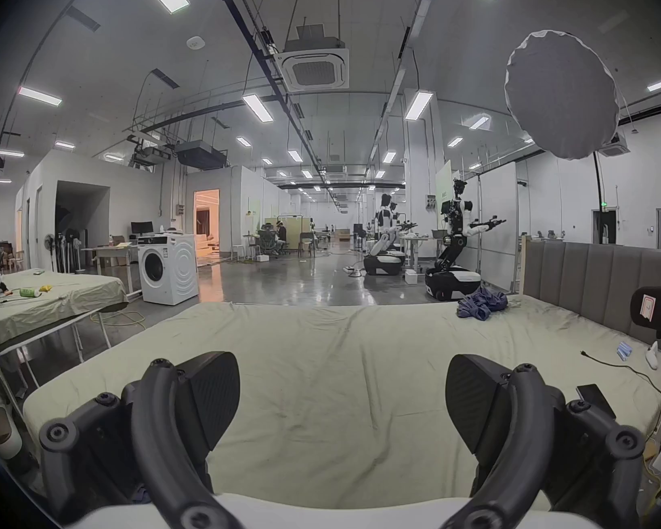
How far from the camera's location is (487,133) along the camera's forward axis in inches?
255.18

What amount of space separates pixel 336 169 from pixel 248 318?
8.463 metres

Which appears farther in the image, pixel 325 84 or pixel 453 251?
pixel 325 84

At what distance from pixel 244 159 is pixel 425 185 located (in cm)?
667.0

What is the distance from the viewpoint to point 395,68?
432.9cm

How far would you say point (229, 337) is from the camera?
2.593ft

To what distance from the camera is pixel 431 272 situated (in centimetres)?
282.0

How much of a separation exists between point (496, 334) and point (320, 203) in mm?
7816

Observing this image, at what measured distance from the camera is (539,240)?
37.60 inches

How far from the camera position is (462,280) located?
2.470 meters

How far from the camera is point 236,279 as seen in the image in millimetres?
4112

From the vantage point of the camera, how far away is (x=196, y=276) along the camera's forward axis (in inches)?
111.12

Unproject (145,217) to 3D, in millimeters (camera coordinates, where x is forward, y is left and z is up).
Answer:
(5826, 6094, 1435)

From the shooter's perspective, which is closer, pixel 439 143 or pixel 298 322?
pixel 298 322

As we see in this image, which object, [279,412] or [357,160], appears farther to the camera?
[357,160]

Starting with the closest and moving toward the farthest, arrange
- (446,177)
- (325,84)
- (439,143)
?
1. (325,84)
2. (446,177)
3. (439,143)

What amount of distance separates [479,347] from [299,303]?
230.9cm

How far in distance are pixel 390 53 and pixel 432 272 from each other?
205.09 inches

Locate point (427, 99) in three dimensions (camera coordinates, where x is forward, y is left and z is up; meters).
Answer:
(3.366, -1.820, 3.156)

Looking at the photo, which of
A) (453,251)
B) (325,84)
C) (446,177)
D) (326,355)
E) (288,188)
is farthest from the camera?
(288,188)

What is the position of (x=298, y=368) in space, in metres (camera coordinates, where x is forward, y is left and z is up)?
(0.611, 0.093, -0.297)

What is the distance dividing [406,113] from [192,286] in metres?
5.254

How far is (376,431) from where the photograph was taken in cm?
36.5
